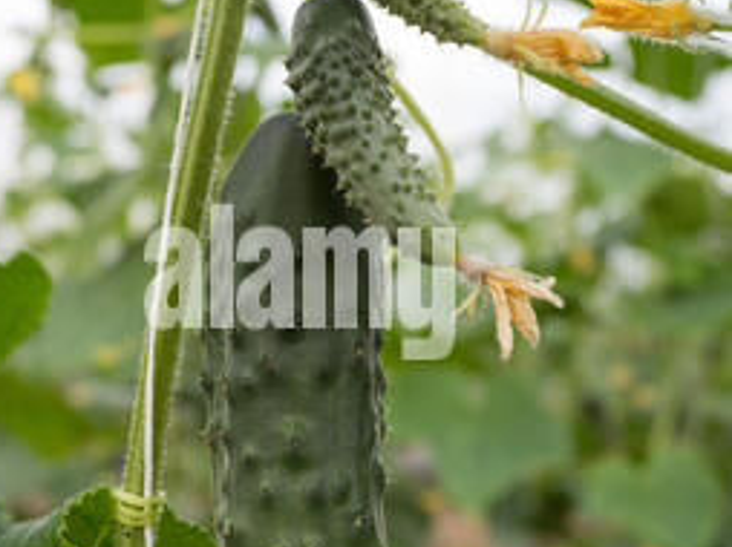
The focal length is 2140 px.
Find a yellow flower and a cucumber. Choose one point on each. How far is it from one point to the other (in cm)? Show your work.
Yellow flower: pixel (646, 15), depth ≈ 44.5 cm
Cucumber: pixel (298, 479), depth ≈ 44.0 cm
Offset across the image ≈ 12.0 cm
Depth offset = 44.5 - 44.0 = 0.5 cm
Straight-line distance = √(offset across the image² + depth offset²) = √(12.0² + 0.5²) = 12.0 cm
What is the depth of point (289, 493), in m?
0.44
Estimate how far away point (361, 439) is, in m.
0.45
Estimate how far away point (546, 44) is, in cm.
41.8
